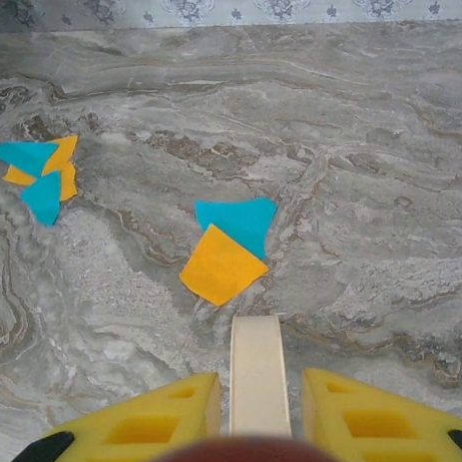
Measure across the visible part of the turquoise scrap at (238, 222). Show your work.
Physical size ≈ 6.8 cm
Edge pixels: (195, 212), (268, 229)
Size in pixels = sqrt((268 - 195)^2 + (229 - 212)^2) = 75 px
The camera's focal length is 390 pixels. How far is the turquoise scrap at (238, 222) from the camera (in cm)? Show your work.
Depth = focal length * physical size / size in pixels = 390 * 6.8 / 75 = 35.4 cm
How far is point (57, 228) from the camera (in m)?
0.360
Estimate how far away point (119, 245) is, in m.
0.344
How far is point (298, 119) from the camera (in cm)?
39.7
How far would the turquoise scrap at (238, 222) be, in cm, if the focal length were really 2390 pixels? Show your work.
Depth = focal length * physical size / size in pixels = 2390 * 6.8 / 75 = 216.7 cm
